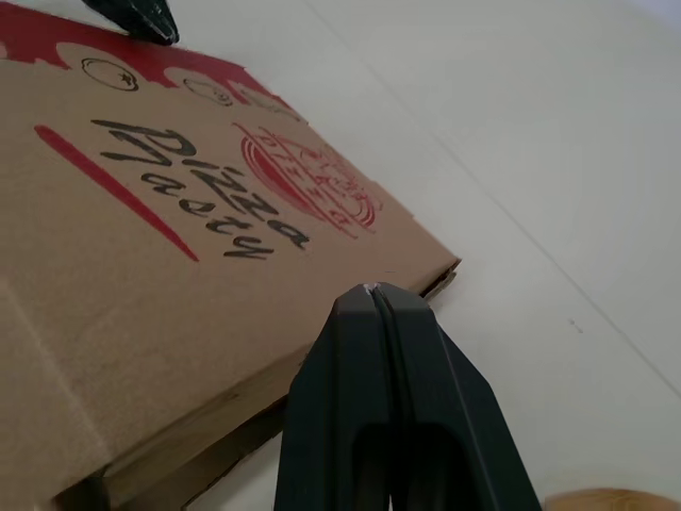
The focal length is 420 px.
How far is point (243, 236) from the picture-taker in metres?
0.135

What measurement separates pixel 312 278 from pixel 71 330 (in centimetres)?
7.1

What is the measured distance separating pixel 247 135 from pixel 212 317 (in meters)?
0.130

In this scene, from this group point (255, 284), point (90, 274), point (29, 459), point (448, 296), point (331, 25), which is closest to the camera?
point (29, 459)

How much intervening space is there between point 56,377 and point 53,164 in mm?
68

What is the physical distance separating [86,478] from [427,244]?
18.5 cm

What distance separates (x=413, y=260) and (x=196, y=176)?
0.349 ft

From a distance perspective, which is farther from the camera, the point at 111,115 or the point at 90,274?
the point at 111,115

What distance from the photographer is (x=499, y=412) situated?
0.063 meters

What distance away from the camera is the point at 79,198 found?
0.362 ft

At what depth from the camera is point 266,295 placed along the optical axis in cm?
11.8

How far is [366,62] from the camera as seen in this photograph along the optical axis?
35.3 centimetres

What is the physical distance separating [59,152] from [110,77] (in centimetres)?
6.6

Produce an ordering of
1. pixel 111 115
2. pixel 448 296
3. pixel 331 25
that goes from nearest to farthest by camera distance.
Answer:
pixel 111 115
pixel 448 296
pixel 331 25

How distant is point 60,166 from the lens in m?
0.116

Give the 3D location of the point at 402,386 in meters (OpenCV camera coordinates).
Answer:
(0.010, 0.019, 0.063)

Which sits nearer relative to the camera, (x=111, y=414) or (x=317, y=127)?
(x=111, y=414)

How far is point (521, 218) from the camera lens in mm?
289

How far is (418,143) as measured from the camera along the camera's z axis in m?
0.311

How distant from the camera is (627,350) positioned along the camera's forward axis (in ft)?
0.816

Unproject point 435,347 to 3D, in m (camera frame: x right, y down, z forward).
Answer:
(0.016, 0.015, 0.068)

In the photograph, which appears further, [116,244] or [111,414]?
[116,244]

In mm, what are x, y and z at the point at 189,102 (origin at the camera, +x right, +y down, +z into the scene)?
(-71, -74, 198)
